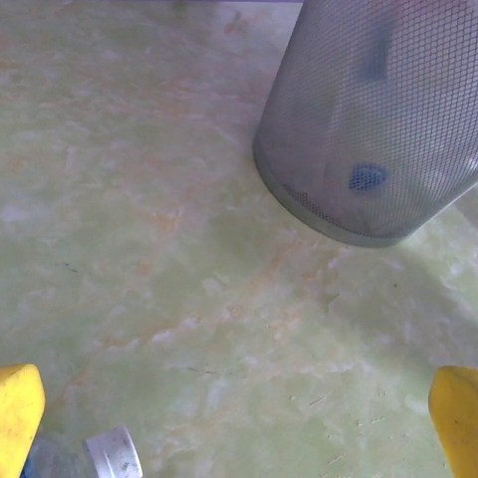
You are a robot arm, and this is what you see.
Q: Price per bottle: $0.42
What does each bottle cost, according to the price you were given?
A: $0.42 per bottle
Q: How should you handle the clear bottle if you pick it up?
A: Grip it gently to avoid crushing it.
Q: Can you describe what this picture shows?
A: A mesh bin with something blue inside stands on a green marbled surface, with two yellow gripper fingers and part of a clear bottle with a white cap at the bottom edge.
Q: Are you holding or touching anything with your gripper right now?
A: No, my yellow fingers are wide apart with nothing gripped between them.
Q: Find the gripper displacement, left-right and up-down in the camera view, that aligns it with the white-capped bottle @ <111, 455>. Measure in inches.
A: 2.4 inches left, 4.4 inches down
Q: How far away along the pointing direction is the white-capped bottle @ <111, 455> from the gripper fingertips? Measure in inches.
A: ~1.7 inches
